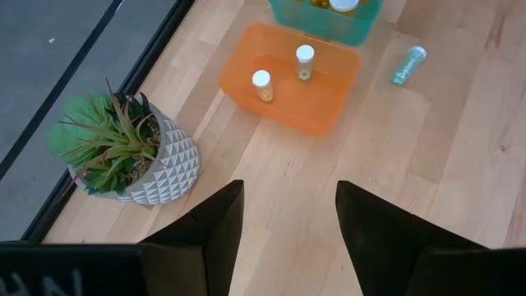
Query: Which direction in the picture, right or left, would the potted plant travel if it were pushed directly toward the gripper?
(A) left
(B) right
Result: (B)
Query: If you traced a finger across the picture starting from its right side, would it hit the white cap at <306, 50> after the potted plant?
(A) yes
(B) no
Result: (B)
